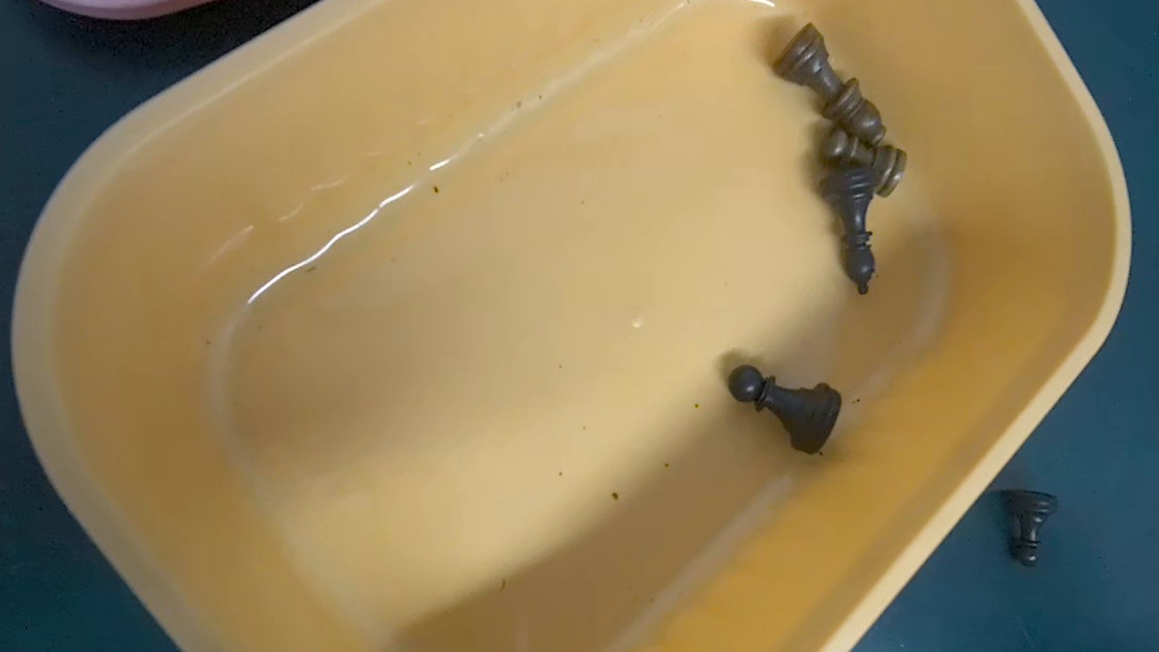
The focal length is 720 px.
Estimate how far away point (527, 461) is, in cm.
20.0
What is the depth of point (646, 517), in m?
0.209
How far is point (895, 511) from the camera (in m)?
0.176
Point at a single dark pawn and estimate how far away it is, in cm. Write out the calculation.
Pixel: (789, 408)
Opposite edges: (733, 397), (835, 424)
Size in the image = sqrt((835 - 733)**2 + (424 - 397)**2) = 106 px
Real size ~ 3.3 cm
Depth = focal length * real size / size in the image = 720 * 3.3 / 106 = 22.4 cm
